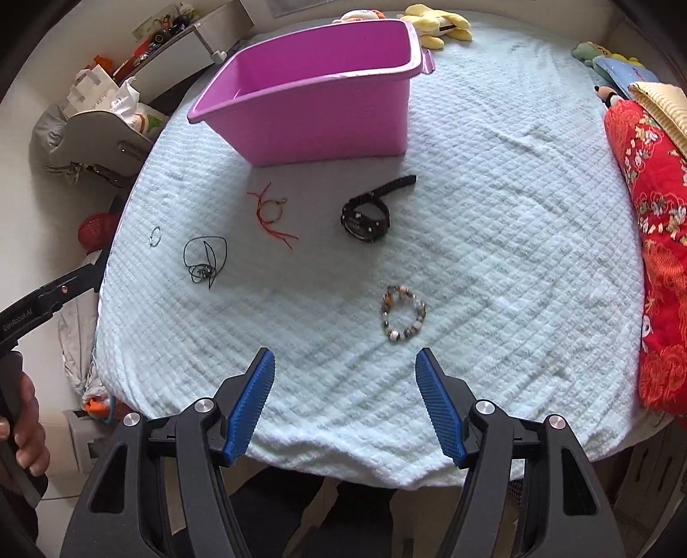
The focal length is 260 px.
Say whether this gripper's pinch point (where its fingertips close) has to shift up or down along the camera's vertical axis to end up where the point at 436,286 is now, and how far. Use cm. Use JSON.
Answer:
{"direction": "up", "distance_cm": 4.5}

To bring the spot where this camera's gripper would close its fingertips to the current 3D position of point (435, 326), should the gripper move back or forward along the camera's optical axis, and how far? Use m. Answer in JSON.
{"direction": "forward", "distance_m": 0.195}

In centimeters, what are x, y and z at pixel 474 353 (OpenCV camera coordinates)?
(16.6, 7.7, 30.5)

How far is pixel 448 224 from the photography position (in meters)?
0.351

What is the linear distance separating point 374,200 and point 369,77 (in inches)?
7.02

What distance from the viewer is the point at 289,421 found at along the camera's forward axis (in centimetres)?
33.5

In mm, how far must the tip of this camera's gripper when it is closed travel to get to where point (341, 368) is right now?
218

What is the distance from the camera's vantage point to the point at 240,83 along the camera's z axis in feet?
1.240

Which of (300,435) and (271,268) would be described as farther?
(271,268)

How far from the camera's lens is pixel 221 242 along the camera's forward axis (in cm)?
43.6

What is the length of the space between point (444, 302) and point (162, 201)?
26.59 inches

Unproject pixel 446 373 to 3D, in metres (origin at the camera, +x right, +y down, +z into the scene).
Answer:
(0.129, 0.101, 0.307)

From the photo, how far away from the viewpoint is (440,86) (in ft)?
1.384

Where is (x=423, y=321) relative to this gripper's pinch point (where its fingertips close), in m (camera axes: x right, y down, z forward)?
(0.101, 0.000, 0.201)

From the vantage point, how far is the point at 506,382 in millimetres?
285

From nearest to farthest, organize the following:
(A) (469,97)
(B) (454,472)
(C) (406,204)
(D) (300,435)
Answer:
(B) (454,472) → (D) (300,435) → (C) (406,204) → (A) (469,97)

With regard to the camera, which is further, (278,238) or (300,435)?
(278,238)

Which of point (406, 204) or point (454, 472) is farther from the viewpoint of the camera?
point (406, 204)

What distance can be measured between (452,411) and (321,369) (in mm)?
281

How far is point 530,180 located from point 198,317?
62.0 cm

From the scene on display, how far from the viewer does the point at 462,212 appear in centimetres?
35.2

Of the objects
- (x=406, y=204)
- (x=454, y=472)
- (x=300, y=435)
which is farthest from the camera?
(x=406, y=204)

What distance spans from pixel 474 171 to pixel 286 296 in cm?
36.0

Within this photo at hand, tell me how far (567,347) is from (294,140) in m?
0.522

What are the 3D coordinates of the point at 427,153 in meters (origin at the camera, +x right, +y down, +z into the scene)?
(0.140, -0.236, 0.386)

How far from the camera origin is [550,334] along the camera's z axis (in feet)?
0.916

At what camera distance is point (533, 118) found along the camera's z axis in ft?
1.168
